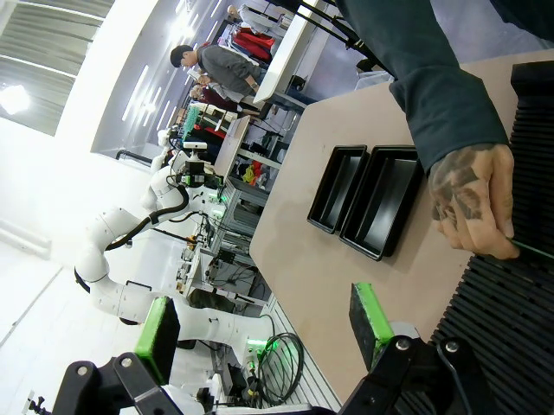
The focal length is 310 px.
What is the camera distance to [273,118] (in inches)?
193.08

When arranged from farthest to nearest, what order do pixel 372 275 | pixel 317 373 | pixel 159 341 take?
pixel 317 373 → pixel 372 275 → pixel 159 341

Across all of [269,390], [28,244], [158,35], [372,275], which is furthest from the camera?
[158,35]

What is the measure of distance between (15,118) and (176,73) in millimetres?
3915

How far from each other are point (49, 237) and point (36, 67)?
8.244 feet

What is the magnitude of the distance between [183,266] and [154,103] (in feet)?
15.464

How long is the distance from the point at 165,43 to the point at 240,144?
12.992 ft

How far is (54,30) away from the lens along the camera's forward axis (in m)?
3.187

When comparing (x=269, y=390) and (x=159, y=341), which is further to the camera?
(x=269, y=390)

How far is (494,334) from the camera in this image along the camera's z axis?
24.9cm

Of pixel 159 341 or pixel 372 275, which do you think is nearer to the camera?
pixel 159 341

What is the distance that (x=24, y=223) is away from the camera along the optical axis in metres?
3.370

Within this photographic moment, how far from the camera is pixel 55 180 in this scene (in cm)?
349.0

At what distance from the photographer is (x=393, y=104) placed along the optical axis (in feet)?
1.955

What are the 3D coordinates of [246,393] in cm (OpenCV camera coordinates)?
(-11.1, 62.1, 97.0)

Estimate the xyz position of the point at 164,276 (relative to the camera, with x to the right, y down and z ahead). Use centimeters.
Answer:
(-98.3, 52.5, 257.0)

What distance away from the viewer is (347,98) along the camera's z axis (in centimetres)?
81.5

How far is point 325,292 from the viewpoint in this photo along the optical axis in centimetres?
60.9

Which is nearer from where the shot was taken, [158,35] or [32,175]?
[32,175]

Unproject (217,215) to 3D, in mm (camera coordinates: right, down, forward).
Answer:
(-525, -1, 2690)

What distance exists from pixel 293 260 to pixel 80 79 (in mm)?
4243

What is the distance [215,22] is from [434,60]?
7.791 metres

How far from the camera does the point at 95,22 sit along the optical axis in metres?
3.373
